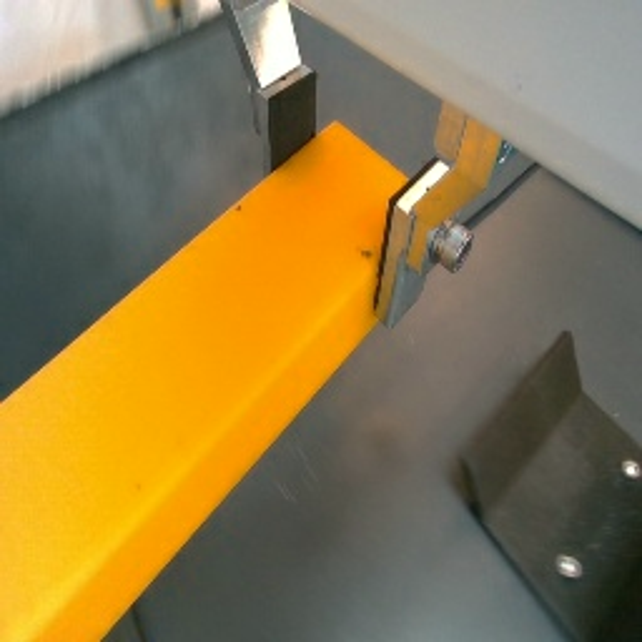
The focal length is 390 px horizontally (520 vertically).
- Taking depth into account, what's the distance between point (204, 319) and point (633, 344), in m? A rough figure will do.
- About 0.36 m apart.
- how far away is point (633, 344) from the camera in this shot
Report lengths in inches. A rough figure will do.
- Looks like 13 in.
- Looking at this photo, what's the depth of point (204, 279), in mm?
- Roughly 124 mm.
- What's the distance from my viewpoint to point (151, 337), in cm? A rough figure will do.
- Around 11 cm.
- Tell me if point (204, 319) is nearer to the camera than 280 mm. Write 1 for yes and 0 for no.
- 1
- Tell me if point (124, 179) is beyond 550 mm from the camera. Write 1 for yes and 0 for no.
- 0
